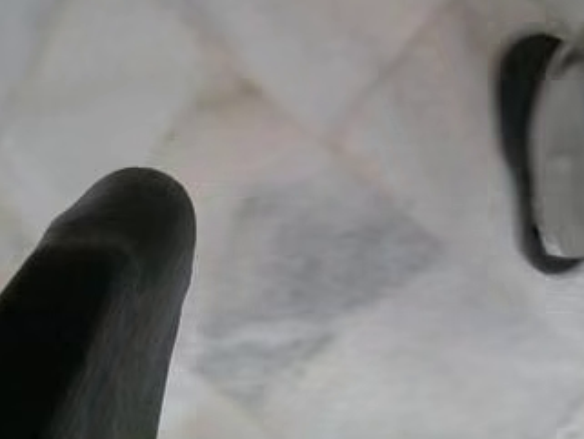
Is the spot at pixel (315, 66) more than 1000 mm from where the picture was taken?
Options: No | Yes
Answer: No
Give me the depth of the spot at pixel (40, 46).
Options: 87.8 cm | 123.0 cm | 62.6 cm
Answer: 62.6 cm
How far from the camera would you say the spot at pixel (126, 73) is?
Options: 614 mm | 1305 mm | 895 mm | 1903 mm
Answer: 614 mm
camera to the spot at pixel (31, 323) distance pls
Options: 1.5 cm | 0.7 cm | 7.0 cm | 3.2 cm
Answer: 7.0 cm
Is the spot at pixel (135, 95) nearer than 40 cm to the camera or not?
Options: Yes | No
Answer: No
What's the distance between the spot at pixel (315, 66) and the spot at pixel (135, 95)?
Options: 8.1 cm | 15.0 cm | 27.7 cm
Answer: 15.0 cm
